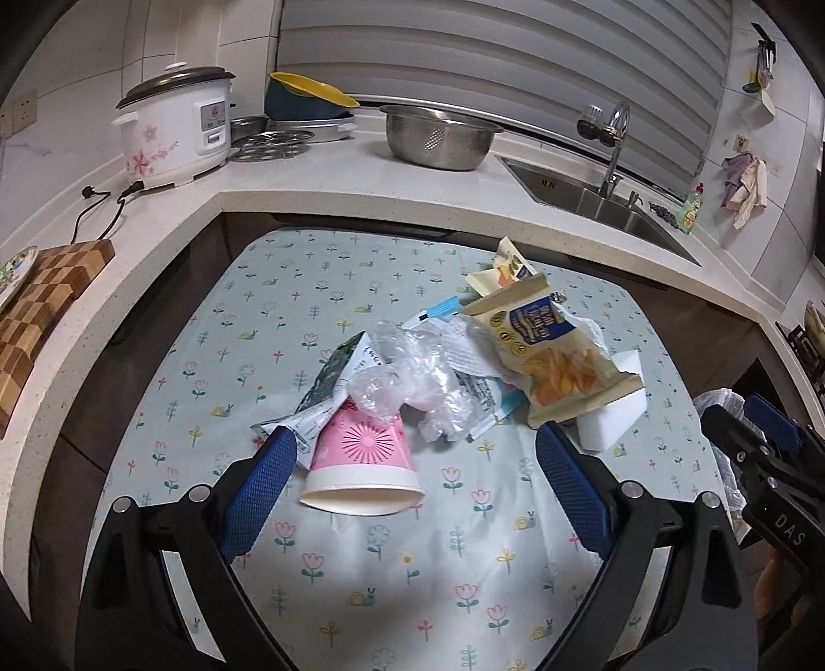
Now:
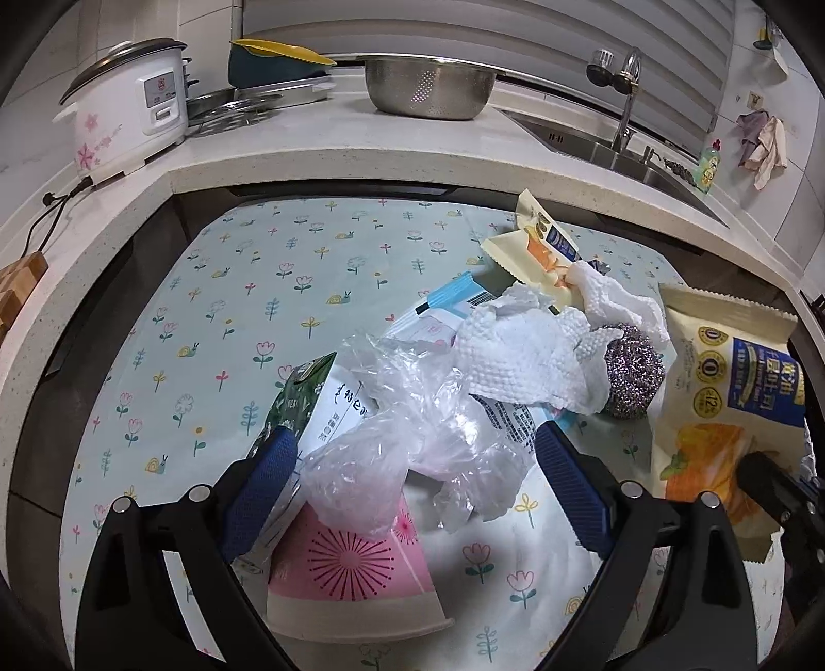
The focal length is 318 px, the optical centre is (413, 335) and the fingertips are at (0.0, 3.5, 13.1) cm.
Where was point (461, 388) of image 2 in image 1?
[441, 356]
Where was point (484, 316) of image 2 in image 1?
[461, 321]
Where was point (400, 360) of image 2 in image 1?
[408, 337]
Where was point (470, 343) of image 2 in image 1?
[450, 336]
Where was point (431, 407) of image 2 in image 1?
[423, 363]
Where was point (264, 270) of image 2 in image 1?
[305, 283]
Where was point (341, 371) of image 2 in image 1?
[367, 340]
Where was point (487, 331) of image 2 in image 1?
[462, 330]
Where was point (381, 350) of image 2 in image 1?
[398, 330]
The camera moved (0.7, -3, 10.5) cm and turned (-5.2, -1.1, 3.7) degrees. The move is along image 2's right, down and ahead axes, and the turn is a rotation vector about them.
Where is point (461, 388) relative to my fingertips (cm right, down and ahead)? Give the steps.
Same point in image 1: (441, 356)
Lens distortion: small
Corrected for the turn = (441, 356) rotated by (5.2, 1.1, -3.7) degrees = (447, 325)
Parallax in y = 325 − 388 = -63 px
Pixels from centre = 325 − 335 = -10 px
Depth = (focal length × move down − pixels from centre × move ahead) / parallax = (318 × (-3) − (-10) × 10.5) / (-63) = (-954 − (-105)) / (-63) = -849 / (-63) = 13.5 cm
Right of the camera = (x − centre x) × depth / focal length = (461 − 413) × 13.5 / 318 = 2.0 cm
Down from the camera = (y − centre y) × depth / focal length = (388 − 335) × 13.5 / 318 = 2.2 cm
Offset = (right, down, depth) − fingertips = (2.0, 2.2, 13.5) − (0.0, 3.5, 13.1) = (2.0, -1.3, 0.4) cm
Between the fingers? maybe
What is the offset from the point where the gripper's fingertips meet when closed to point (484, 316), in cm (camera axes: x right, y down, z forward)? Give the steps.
Same point in image 1: (461, 321)
Lens distortion: small
Corrected for the turn = (461, 321) rotated by (5.2, 1.1, -3.7) degrees = (466, 289)
Parallax in y = 289 − 316 = -27 px
Pixels from centre = 289 − 335 = -46 px
Depth = (focal length × move down − pixels from centre × move ahead) / parallax = (318 × (-3) − (-46) × 10.5) / (-27) = (-954 − (-483)) / (-27) = -471 / (-27) = 17.4 cm
Right of the camera = (x − centre x) × depth / focal length = (484 − 413) × 17.4 / 318 = 3.9 cm
Down from the camera = (y − centre y) × depth / focal length = (316 − 335) × 17.4 / 318 = -1.0 cm
Offset = (right, down, depth) − fingertips = (3.9, -1.0, 17.4) − (0.0, 3.5, 13.1) = (3.9, -4.5, 4.3) cm
Between the fingers? no
